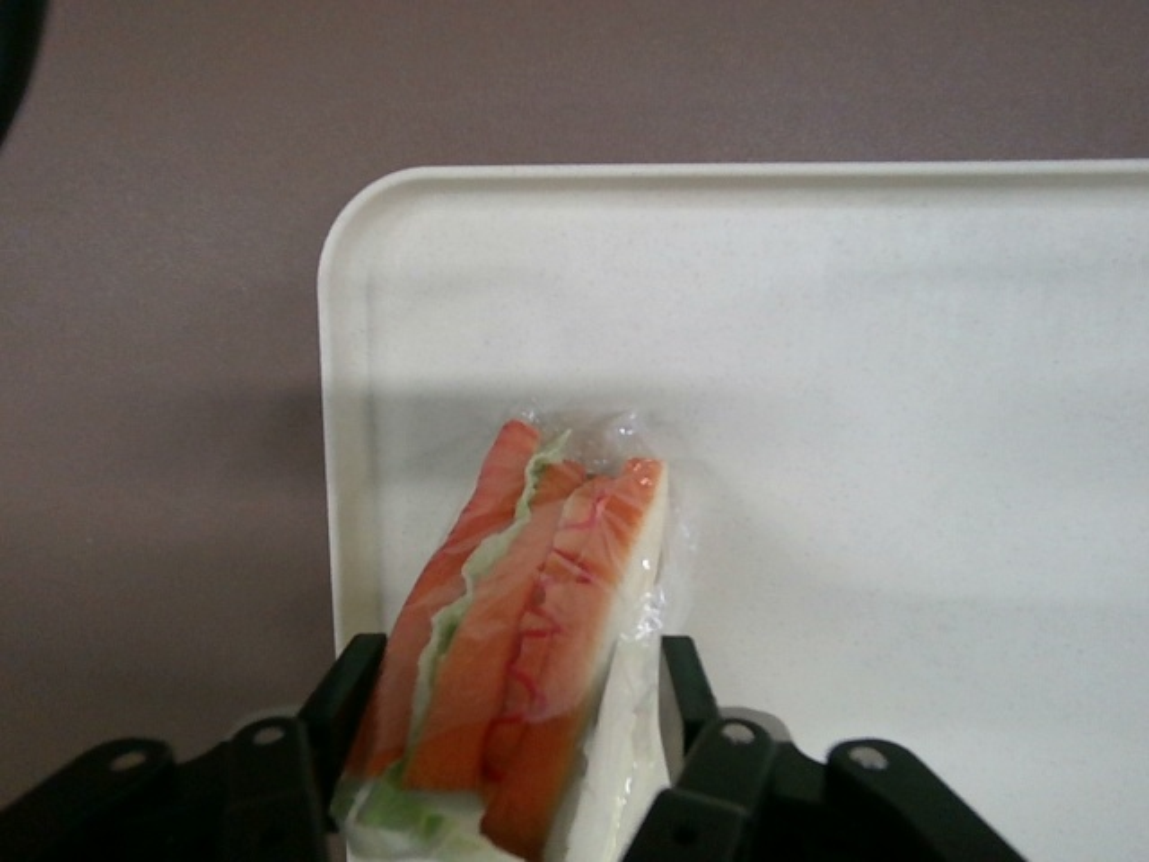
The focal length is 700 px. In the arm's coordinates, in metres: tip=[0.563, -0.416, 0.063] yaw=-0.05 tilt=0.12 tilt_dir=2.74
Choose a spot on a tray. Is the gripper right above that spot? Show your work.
Tray: pixel (862, 360)
Going straight down, the gripper lands at: (527, 663)
Gap right in the picture ≈ 0.091 m
Gap up in the picture ≈ 0.070 m
Picture right, in the arm's axes = (cos(yaw), sin(yaw)) = (cos(-0.05), sin(-0.05)) = (0.999, -0.050)
Picture up, in the arm's axes = (-sin(yaw), cos(yaw)) = (0.050, 0.999)
Move = gap right × picture right + gap up × picture up = 0.091 × (0.999, -0.050) + 0.070 × (0.050, 0.999) = (0.094, 0.065) m
Target = tip + move = (0.563, -0.416) + (0.094, 0.065) = (0.657, -0.351) m
Distance to move = √(0.094² + 0.065²) = 0.114 m
Lined up (within 0.02 m)? 0.114 ≥ 0.02, so no
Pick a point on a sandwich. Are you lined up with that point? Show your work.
Sandwich: pixel (530, 629)
Going straight down, the gripper lands at: (527, 663)
Gap right in the picture ≈ 0.005 m
Gap up in the picture ≈ 0.018 m
Picture right, in the arm's axes = (cos(yaw), sin(yaw)) = (cos(-0.05), sin(-0.05)) = (0.999, -0.050)
Picture up, in the arm's axes = (-sin(yaw), cos(yaw)) = (0.050, 0.999)
Move = gap right × picture right + gap up × picture up = 0.005 × (0.999, -0.050) + 0.018 × (0.050, 0.999) = (0.006, 0.018) m
Target = tip + move = (0.563, -0.416) + (0.006, 0.018) = (0.569, -0.398) m
Distance to move = √(0.006² + 0.018²) = 0.019 m
Lined up (within 0.02 m)? 0.019 < 0.02, so yes
